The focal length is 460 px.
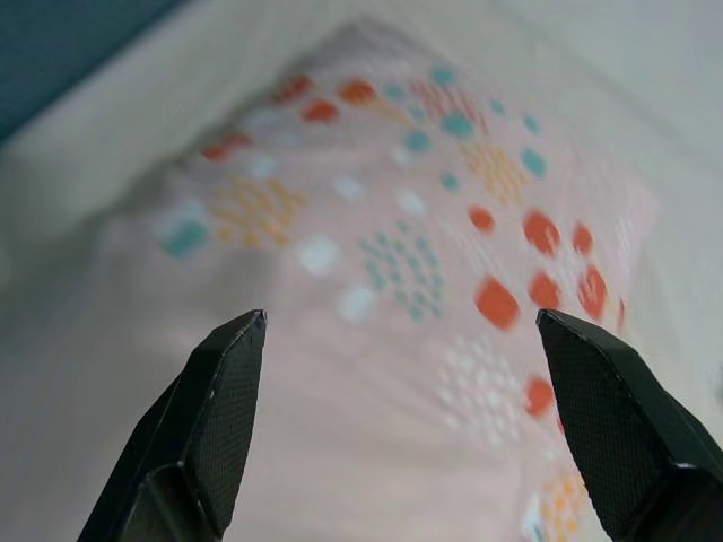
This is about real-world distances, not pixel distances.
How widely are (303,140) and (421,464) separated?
198 mm

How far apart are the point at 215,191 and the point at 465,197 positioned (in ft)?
0.513

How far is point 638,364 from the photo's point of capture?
3.22 inches

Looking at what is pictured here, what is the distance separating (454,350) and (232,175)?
0.518 ft

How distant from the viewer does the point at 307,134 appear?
291 millimetres

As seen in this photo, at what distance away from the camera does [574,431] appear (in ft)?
0.315

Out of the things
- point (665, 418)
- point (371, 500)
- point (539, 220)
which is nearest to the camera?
point (665, 418)

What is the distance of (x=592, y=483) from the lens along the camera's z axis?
8.8 cm

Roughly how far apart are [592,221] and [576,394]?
1.036ft

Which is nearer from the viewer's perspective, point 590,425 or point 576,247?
point 590,425

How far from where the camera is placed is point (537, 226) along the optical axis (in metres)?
0.323

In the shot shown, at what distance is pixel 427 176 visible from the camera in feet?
0.960

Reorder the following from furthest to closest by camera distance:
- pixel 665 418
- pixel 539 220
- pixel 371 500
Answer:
pixel 539 220
pixel 371 500
pixel 665 418

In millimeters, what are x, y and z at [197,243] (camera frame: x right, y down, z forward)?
(-81, -11, 226)

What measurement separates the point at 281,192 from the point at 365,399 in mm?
118

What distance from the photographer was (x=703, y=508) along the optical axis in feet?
0.218

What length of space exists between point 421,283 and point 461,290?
0.027m

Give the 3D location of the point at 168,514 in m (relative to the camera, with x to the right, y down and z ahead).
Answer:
(-0.029, 0.037, 0.069)

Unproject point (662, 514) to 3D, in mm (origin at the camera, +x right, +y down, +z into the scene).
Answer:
(45, 37, 69)

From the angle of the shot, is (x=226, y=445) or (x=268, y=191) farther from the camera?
(x=268, y=191)

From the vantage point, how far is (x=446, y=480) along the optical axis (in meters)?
0.233

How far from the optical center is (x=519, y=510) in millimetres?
250

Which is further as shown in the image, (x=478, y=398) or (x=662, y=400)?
(x=478, y=398)
